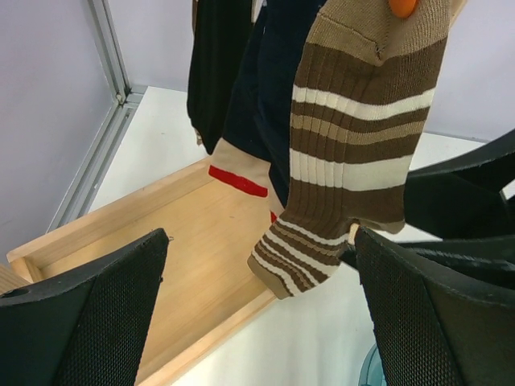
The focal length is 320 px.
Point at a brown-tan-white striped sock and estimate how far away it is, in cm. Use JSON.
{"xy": [368, 70], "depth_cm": 15.9}
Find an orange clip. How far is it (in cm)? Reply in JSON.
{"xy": [405, 12], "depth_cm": 13.9}
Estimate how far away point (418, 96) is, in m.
0.154
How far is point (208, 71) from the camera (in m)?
0.301
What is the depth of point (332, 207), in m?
0.219
